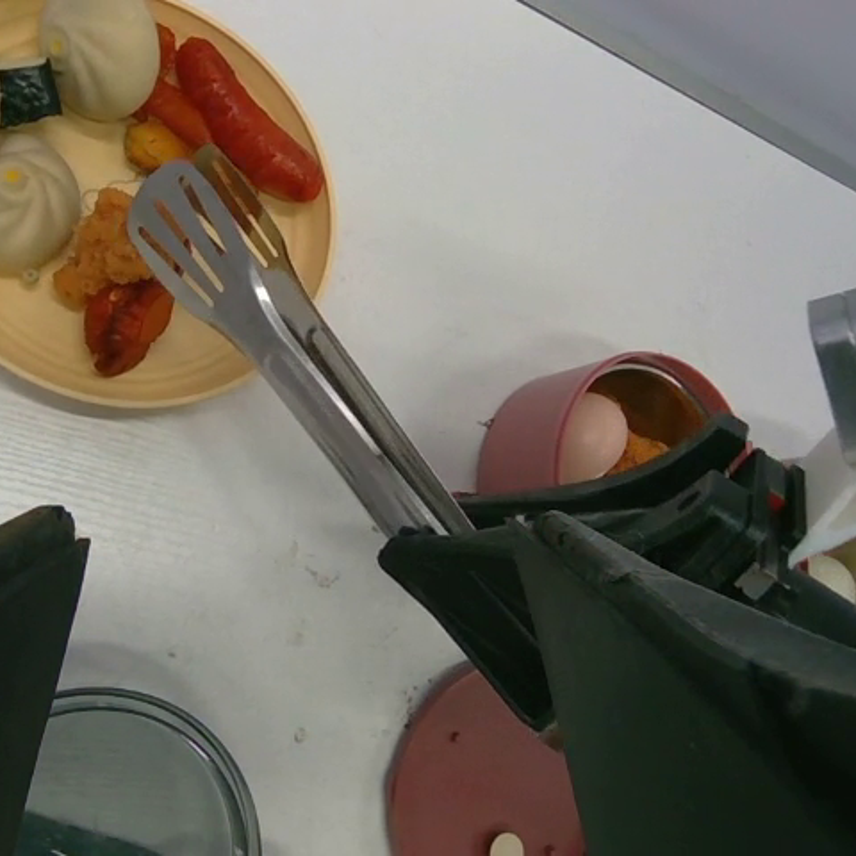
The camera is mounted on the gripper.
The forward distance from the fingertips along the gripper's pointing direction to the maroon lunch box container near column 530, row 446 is 0.168 m.
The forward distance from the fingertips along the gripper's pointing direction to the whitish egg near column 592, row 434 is 0.188 m.
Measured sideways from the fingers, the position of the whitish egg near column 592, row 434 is 0.148 m to the right.
